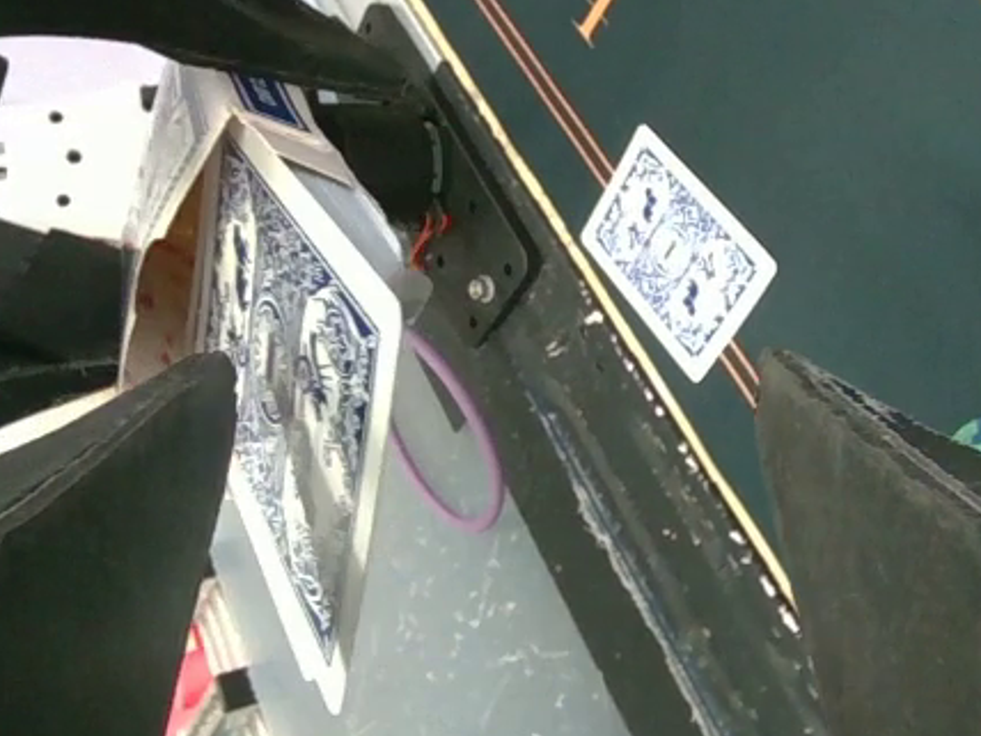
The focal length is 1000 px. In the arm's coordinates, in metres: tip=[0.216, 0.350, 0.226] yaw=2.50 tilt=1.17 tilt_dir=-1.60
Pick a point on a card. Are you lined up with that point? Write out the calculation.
Card: pixel (670, 246)
Where the gripper would land, going straight down: (484, 423)
Error right in the picture: about -0.161 m, ignoring height (the point only appears right of the landing spot because of the viewpoint)
Error up in the picture: about 0.036 m
Picture right, in the arm's axes = (cos(yaw), sin(yaw)) = (cos(2.50), sin(2.50)) = (-0.801, 0.598)
Picture up, in the arm's axes = (-sin(yaw), cos(yaw)) = (-0.598, -0.801)
Move = error right * picture right + error up * picture up = -0.161 * (-0.801, 0.598) + 0.036 * (-0.598, -0.801) = (0.107, -0.125) m
Goal = tip + move = (0.216, 0.350) + (0.107, -0.125) = (0.323, 0.225) m
Distance to move = sqrt(0.107^2 + (-0.125)^2) = 0.165 m
Lined up (within 0.02 m)? 0.165 >= 0.02, so no
